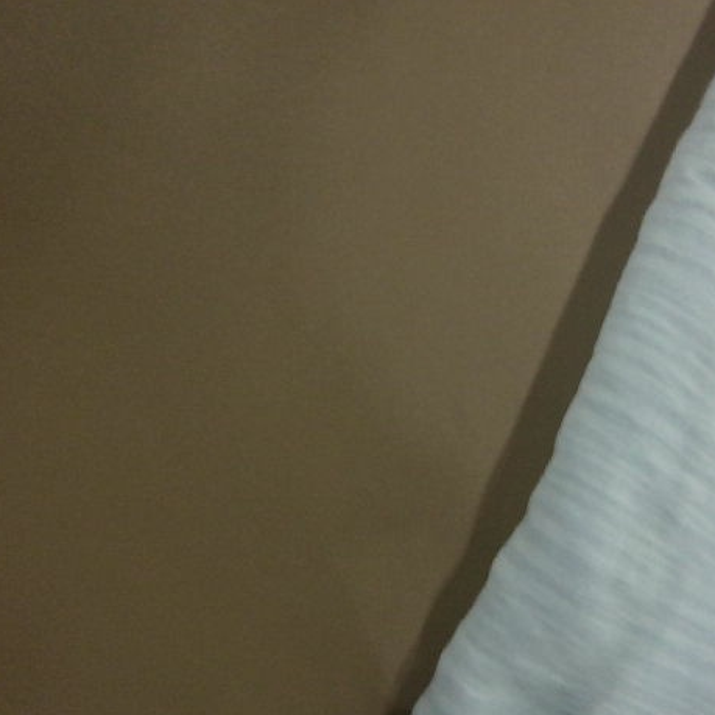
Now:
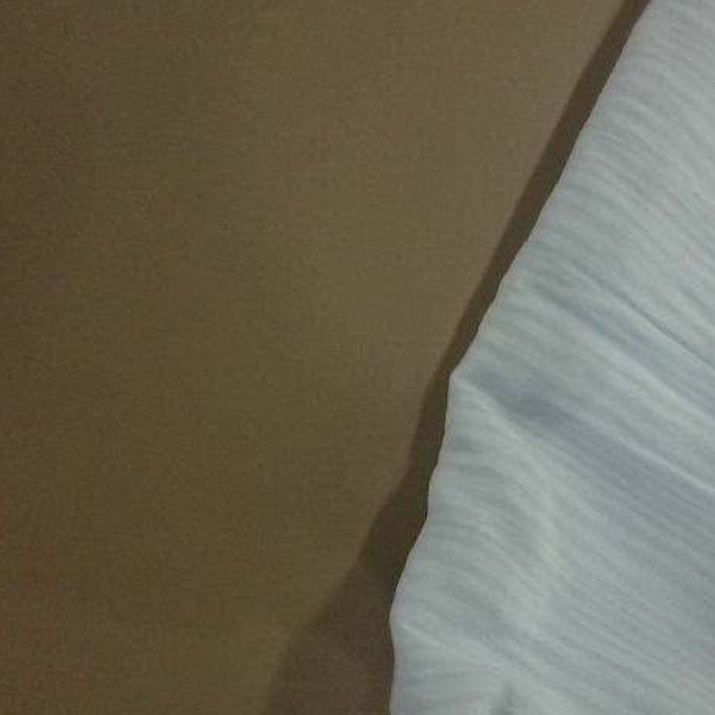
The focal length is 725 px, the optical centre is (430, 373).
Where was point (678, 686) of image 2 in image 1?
out of view
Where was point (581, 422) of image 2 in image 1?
out of view
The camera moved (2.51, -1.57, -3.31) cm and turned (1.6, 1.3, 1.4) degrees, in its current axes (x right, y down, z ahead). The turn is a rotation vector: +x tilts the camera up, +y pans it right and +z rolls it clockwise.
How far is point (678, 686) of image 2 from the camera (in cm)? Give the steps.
In image 1: out of view, so can't triangulate
Depth ~ 18.8 cm
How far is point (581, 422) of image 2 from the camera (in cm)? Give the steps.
In image 1: out of view, so can't triangulate
Depth ~ 18.5 cm
